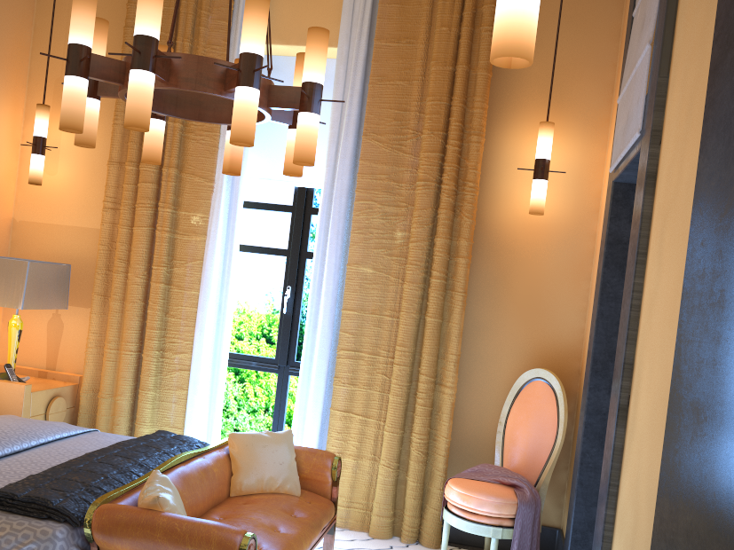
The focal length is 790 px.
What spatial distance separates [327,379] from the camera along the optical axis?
193 inches

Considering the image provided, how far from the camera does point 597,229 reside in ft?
15.6

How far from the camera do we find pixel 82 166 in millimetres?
5359

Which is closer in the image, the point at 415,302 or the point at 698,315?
the point at 698,315

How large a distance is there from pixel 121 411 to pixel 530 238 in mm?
2804

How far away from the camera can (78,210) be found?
211 inches

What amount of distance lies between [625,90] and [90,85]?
7.88 ft

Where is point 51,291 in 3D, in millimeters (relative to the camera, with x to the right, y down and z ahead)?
(-1993, 103, 4902)

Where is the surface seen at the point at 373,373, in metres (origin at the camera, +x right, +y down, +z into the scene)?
(0.04, 0.61, 4.81)

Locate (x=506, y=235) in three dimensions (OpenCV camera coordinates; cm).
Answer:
(85, -24, 484)

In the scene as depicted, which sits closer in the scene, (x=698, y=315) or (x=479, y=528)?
(x=698, y=315)

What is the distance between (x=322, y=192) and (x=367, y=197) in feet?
1.02

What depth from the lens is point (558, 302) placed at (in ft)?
15.6

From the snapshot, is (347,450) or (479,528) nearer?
(479,528)

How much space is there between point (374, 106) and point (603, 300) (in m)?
1.86

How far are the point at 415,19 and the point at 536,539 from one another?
3092 mm

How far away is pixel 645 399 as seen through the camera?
258 cm

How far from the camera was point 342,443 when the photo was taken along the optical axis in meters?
4.83

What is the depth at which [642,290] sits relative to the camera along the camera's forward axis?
289cm

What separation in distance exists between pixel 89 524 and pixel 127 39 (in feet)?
11.3

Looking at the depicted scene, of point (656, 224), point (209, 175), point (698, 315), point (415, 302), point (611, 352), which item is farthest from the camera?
point (209, 175)

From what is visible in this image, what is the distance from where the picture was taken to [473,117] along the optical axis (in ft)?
15.5

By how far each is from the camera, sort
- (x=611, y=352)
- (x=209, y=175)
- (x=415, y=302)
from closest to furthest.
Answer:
(x=611, y=352) → (x=415, y=302) → (x=209, y=175)
